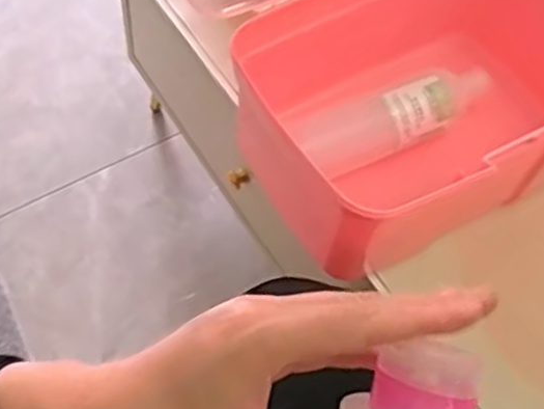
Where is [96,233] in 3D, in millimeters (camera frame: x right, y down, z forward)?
(-258, 43, 1023)

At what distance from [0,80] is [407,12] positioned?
752 millimetres

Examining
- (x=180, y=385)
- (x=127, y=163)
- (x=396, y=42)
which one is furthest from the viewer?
(x=127, y=163)

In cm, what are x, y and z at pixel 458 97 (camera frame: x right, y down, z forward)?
(17.4, -10.3, 69.9)

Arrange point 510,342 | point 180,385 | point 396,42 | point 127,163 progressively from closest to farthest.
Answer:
point 180,385 < point 510,342 < point 396,42 < point 127,163

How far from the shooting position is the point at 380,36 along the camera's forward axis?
0.703 m

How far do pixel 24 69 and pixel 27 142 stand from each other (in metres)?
0.155

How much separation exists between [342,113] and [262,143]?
25.4cm

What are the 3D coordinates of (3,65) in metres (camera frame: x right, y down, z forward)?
(-0.463, -0.239, 1.156)

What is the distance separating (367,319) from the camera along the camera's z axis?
0.909 feet

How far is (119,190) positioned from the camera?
1053mm

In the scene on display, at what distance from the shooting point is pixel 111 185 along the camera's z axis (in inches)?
41.65

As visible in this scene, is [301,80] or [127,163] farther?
[127,163]

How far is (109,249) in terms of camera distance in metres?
1.015

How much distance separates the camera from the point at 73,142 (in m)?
1.089

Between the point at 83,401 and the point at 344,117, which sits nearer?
the point at 83,401

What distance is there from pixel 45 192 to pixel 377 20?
1.964 feet

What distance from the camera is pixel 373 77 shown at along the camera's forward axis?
29.69 inches

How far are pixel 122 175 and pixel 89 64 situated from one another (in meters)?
0.234

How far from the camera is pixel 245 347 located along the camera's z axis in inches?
10.67

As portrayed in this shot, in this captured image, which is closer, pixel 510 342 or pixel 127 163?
pixel 510 342

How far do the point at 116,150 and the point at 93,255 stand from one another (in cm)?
17.7

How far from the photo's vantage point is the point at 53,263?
1001 mm
